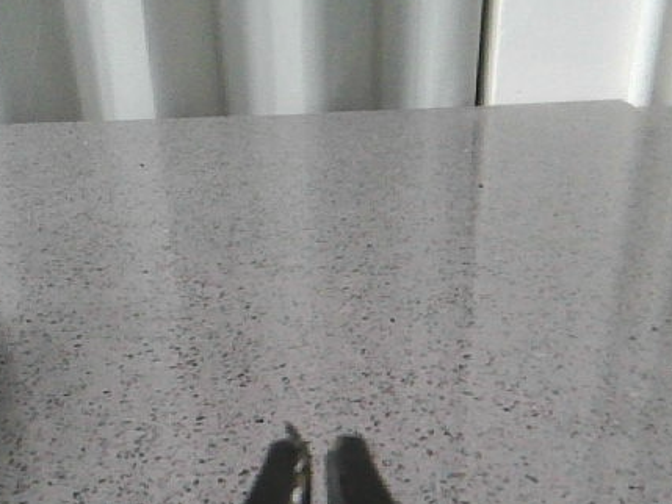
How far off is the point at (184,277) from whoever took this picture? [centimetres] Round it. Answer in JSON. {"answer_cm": 36}
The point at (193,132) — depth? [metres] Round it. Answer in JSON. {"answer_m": 0.61}
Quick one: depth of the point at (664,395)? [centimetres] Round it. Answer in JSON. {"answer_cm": 27}
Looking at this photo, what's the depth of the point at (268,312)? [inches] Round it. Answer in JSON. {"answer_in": 13}
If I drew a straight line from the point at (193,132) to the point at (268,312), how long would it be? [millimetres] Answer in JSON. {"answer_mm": 311}
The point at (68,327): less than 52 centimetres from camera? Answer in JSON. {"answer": true}
